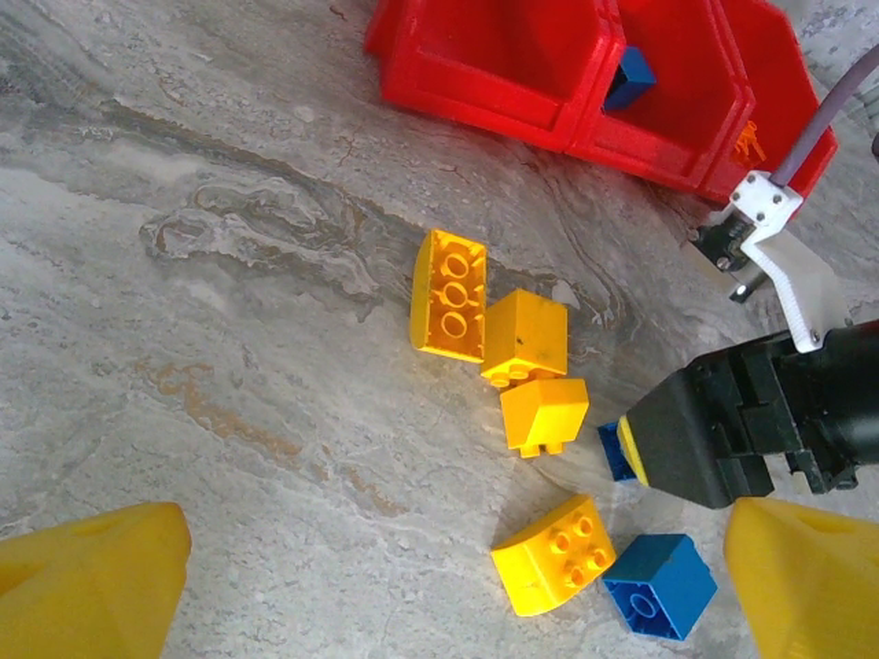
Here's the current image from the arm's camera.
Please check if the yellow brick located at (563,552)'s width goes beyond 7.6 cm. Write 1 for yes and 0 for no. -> 0
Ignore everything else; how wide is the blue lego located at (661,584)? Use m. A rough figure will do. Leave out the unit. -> 0.05
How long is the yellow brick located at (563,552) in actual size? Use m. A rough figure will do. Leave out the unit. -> 0.06
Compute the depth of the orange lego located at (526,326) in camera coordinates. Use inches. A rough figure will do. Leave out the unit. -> 10
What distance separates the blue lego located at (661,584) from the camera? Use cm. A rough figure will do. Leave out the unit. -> 25
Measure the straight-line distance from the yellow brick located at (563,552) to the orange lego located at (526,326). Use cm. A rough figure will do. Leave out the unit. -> 11
